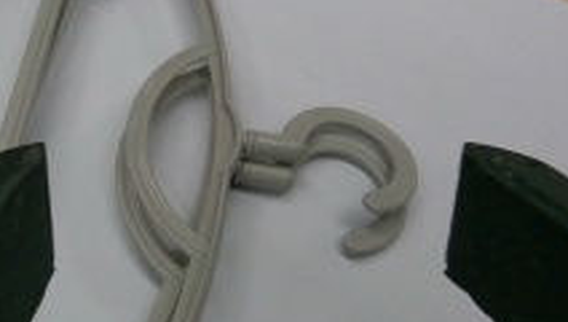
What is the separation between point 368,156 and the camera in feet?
0.955

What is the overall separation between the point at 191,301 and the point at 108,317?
0.034 meters

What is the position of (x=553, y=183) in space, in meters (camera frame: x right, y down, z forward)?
(0.038, 0.003, 0.091)

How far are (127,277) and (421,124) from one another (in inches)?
6.69

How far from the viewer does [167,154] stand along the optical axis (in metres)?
0.271

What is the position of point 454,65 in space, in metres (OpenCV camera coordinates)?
(0.094, -0.054, 0.345)

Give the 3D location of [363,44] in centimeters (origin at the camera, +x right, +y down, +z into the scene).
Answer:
(4.4, -6.7, 34.1)

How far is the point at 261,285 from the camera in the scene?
24.5 cm

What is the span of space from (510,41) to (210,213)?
223 millimetres

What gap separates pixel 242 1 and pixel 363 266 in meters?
0.173

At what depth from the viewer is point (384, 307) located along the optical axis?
0.824 feet

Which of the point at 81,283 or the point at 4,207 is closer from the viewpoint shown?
the point at 4,207

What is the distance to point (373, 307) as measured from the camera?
25.0 centimetres

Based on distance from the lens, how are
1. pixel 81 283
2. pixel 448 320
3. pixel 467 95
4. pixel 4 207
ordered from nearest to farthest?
1. pixel 4 207
2. pixel 81 283
3. pixel 448 320
4. pixel 467 95

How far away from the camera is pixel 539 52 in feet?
1.197

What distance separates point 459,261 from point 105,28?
10.15 inches

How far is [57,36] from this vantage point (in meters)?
0.286

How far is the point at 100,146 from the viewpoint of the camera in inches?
10.51

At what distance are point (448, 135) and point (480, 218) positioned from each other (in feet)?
0.733

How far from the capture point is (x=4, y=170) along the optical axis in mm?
83

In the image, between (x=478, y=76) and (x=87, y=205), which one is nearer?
(x=87, y=205)

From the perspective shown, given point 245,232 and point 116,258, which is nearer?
point 116,258

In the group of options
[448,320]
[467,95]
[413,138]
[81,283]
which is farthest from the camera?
[467,95]
